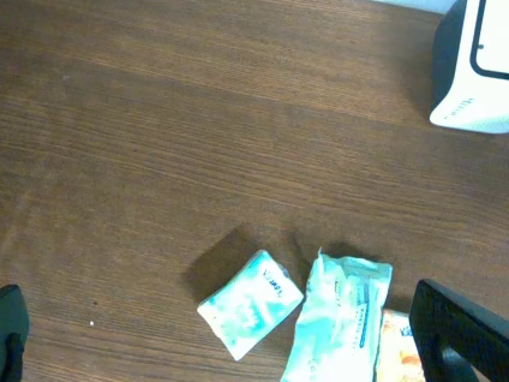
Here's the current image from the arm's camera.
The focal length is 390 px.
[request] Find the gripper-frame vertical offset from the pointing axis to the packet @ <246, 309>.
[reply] down: 17.1 cm
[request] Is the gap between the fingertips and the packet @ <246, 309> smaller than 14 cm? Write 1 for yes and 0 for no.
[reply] 0
